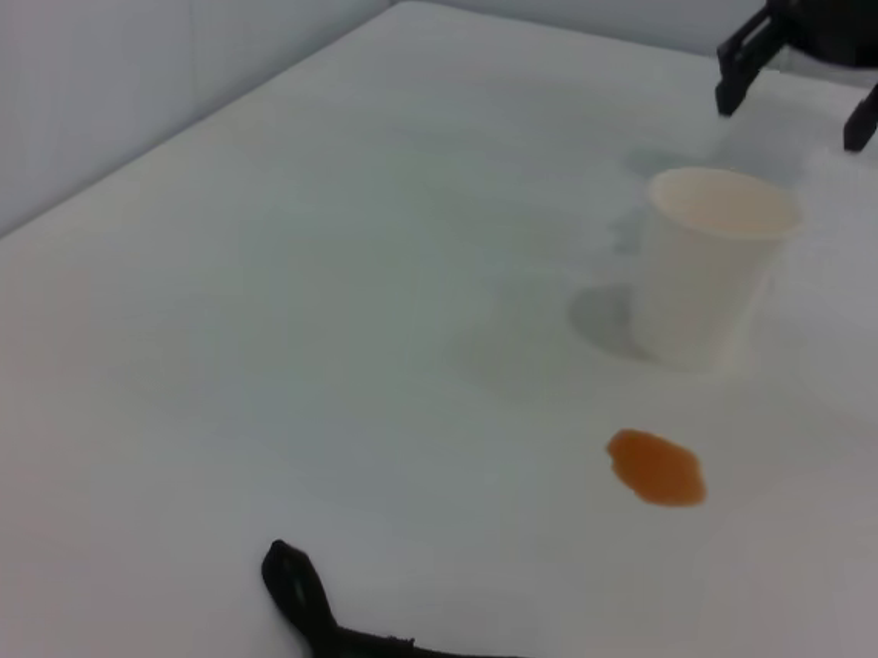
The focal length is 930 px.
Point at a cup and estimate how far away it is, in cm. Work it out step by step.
Pixel: (698, 286)
Edge pixels: (700, 369), (729, 171)
Size in pixels = √((729 - 700)² + (369 - 171)²) = 200 px
True size ≈ 9.6 cm
Depth = focal length · true size / size in pixels = 930 · 9.6 / 200 = 44.6 cm
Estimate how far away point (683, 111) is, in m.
0.751
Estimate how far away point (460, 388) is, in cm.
43.3
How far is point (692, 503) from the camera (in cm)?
38.6
